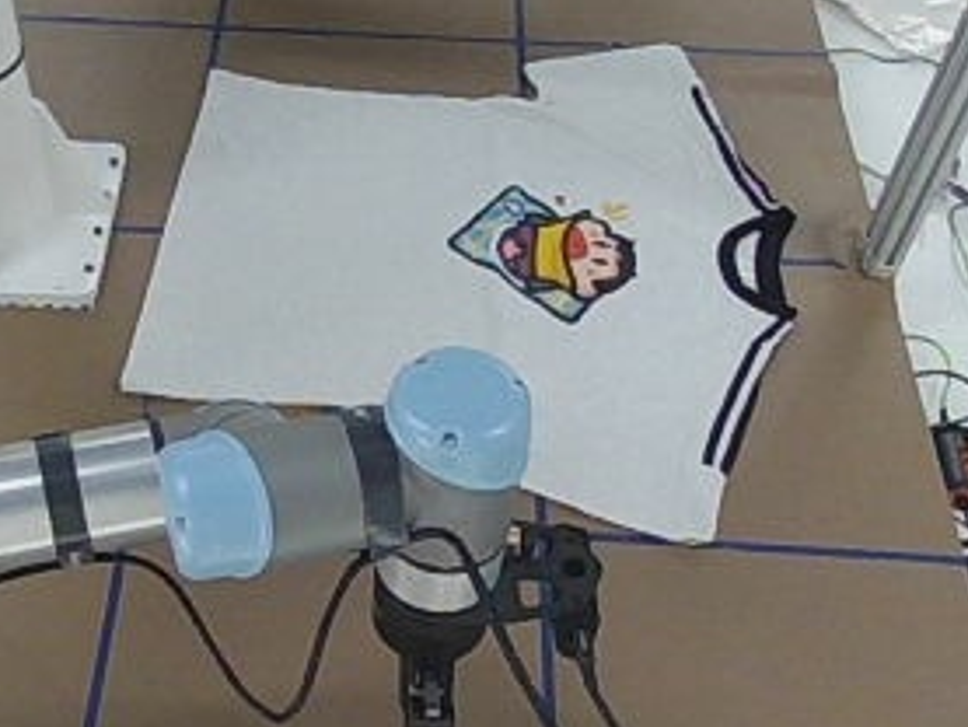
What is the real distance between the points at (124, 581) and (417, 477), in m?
0.597
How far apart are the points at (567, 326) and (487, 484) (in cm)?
79.2
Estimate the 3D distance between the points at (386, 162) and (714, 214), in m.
0.389
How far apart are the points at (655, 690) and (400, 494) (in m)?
0.574
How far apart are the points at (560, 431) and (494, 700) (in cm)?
31.8
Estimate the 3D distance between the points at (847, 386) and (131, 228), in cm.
80.3
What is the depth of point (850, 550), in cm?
122.8
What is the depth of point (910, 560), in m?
1.218
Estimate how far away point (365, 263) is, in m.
1.449
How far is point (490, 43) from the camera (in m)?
1.695
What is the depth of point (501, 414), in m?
0.643
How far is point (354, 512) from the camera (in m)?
0.655
